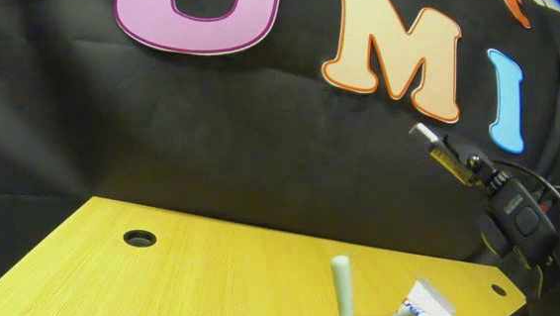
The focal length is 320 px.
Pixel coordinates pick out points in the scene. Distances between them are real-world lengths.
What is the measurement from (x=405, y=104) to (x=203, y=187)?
0.446 metres

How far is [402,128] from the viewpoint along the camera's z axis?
2.023 ft

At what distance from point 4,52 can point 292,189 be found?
0.625 metres

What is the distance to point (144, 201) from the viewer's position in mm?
559

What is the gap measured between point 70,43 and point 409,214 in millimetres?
774

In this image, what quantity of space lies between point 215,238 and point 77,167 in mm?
301

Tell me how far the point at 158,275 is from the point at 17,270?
0.185 m

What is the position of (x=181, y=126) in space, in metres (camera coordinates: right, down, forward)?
(-0.166, -0.065, 0.531)

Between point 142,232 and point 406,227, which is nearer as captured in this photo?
point 142,232

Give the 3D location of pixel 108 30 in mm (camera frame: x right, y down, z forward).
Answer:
(-261, -265, 448)

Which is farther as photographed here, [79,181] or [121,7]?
[79,181]

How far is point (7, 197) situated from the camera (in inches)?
17.58

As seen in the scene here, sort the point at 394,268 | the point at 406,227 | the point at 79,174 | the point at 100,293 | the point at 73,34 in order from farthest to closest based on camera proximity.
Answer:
the point at 406,227 > the point at 394,268 > the point at 79,174 > the point at 73,34 > the point at 100,293

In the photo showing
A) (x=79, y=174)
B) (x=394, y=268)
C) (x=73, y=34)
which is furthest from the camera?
(x=394, y=268)

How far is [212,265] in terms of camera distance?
41.1 centimetres

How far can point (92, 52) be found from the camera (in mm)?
451

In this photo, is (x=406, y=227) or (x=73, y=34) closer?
(x=73, y=34)

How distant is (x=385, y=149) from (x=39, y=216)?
2.347 ft

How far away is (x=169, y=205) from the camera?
572 millimetres

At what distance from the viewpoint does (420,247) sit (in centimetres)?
71.4

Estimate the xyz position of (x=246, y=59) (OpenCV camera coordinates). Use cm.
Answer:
(-4.4, -19.0, 51.9)

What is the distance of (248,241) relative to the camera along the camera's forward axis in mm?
531

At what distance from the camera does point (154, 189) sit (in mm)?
556
